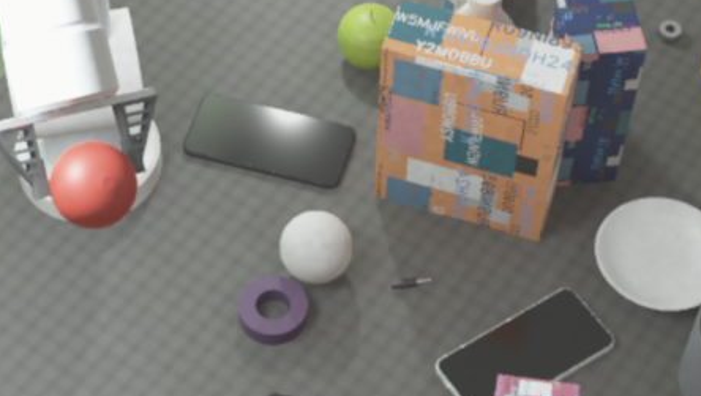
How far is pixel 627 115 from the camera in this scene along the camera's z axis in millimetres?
1564

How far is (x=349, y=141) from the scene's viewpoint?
1661 mm

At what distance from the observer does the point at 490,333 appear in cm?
153.7

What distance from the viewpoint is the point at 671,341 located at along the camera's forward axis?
1.55 m

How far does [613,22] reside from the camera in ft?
4.94

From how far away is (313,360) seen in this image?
1.53 metres

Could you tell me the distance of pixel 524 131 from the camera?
1.48m

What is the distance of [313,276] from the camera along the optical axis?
5.046 ft

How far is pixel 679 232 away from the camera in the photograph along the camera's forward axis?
1606 mm
